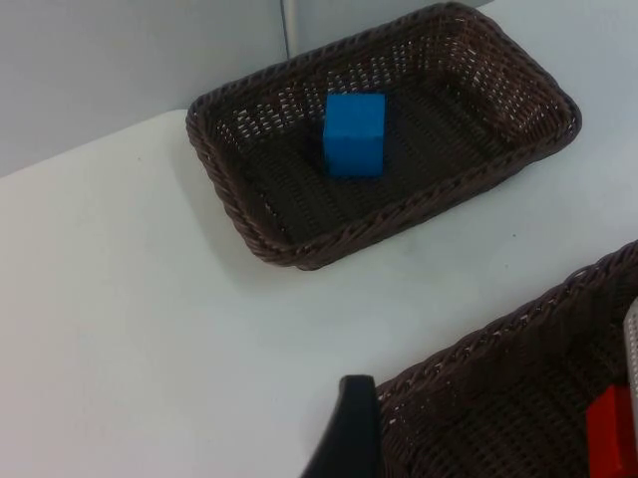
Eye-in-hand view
[request] Compared with the blue cube at [354, 134], is the red cube at [610, 442] farther from the camera?
[reply] no
[request] Any idea how far the blue cube at [354, 134] is from the red cube at [610, 442]? In cm, please.
[reply] 28.3 centimeters
[request] Could you tell me how far apart point [240, 378] and point [400, 214] really are? In cm, please.
[reply] 17.3 centimeters
